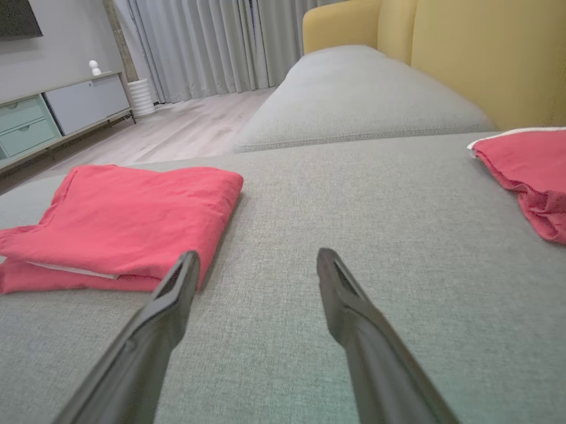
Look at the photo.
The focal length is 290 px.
**Compared with the spot at 189,262, is the spot at 441,167 closer to the camera? Format: JSON**
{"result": false}

**Give the depth of the spot at 89,247 relative to the camera. I need it in centimeters. Format: JSON**
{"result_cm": 22.1}

**How far away from the viewer does the spot at 282,366 sit (centimeters)? Format: JSON**
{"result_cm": 15.7}

**Check whether the spot at 253,383 lies at a greater depth than the spot at 33,123. Format: JSON**
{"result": false}

**Range to the spot at 51,95 (centimeters)? Format: JSON**
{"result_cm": 195.5}

**how far is the spot at 282,366 from the spot at 253,383 in real life
I need it in centimeters. Format: JSON**
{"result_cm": 1.9}

**Estimate the true distance between the spot at 33,123 and the spot at 89,247. I need it in centimeters. Format: JSON**
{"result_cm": 232.3}

